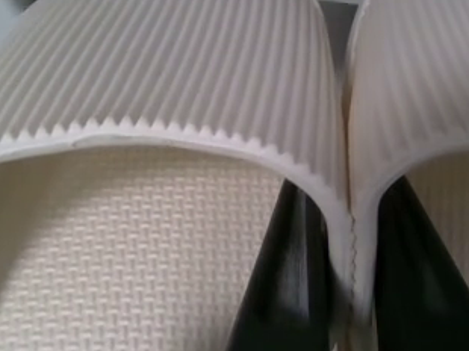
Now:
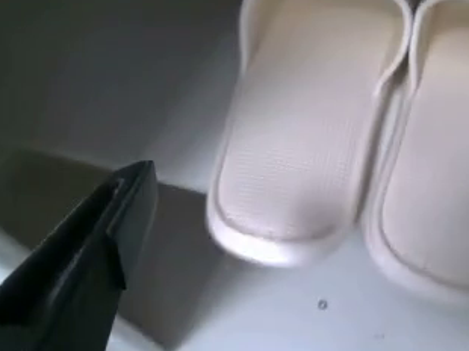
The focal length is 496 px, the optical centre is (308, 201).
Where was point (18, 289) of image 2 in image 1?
on the gripper
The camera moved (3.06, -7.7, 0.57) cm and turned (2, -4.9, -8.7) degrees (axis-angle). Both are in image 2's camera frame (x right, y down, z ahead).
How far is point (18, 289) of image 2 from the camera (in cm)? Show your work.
In image 1: it moves with the camera, so can't triangulate
Estimated depth ≈ 8.0 cm
